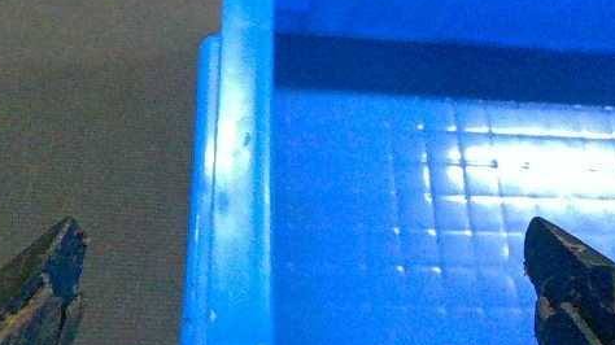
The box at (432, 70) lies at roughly 348 millimeters from the camera.
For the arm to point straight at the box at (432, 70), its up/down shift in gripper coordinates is 78 millimeters down.
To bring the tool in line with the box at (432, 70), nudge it right.
